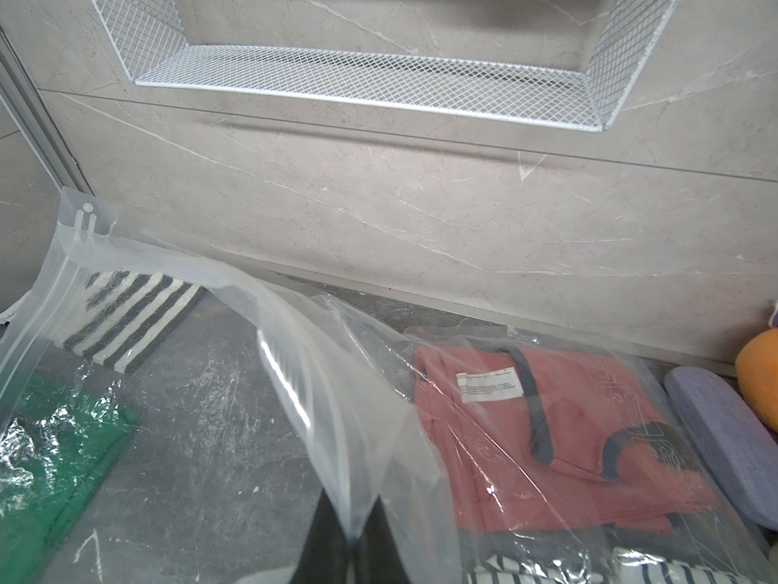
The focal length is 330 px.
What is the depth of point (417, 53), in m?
0.328
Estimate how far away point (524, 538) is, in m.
0.316
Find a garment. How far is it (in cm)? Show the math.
Pixel: (562, 457)
Edge pixels: (565, 528), (566, 352)
Span in pixels = sqrt((566 - 565)**2 + (528 - 352)**2) = 176 px
True span ~ 19.7 cm
Depth = focal length * true span / span in pixels = 330 * 19.7 / 176 = 36.9 cm
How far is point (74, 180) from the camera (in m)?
0.598
